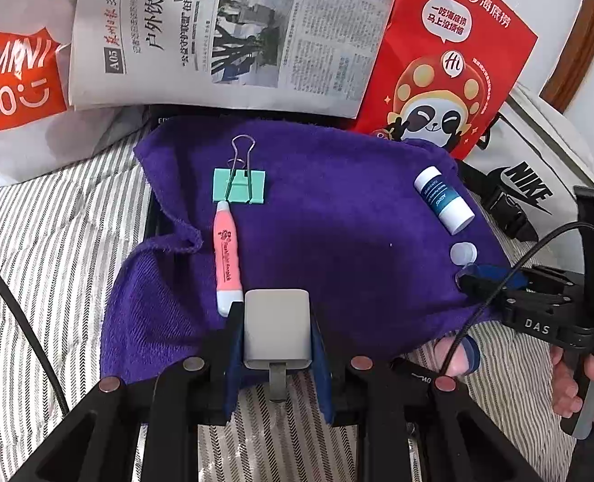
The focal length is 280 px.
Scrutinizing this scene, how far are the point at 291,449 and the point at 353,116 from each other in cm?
29.2

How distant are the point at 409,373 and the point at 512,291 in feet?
0.355

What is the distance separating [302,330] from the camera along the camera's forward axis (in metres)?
0.101

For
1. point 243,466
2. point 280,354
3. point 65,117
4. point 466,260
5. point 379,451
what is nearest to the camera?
point 379,451

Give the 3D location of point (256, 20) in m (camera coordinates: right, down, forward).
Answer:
(-0.028, -0.177, 0.171)

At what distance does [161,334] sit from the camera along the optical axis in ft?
0.400

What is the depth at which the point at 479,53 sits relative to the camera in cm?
22.3

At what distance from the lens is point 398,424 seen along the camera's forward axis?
54 millimetres

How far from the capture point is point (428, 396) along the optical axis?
0.223ft

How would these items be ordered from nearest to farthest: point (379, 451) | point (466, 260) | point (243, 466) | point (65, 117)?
point (379, 451), point (243, 466), point (65, 117), point (466, 260)

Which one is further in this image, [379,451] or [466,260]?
[466,260]

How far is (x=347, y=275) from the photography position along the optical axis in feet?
0.687

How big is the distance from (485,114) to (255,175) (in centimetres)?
33.5

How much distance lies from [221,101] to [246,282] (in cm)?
14.3

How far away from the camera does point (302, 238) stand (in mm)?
218

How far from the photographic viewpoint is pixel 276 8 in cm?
16.7

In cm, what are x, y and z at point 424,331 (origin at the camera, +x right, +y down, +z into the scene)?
(10.3, 7.2, 20.0)

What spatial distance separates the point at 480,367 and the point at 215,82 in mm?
336

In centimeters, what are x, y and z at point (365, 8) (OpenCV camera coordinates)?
(6.7, -20.7, 18.1)

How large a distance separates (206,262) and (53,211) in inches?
5.93

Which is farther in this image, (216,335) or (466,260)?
(466,260)

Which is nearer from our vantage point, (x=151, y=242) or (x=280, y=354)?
(x=280, y=354)

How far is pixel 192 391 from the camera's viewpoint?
2.63 inches
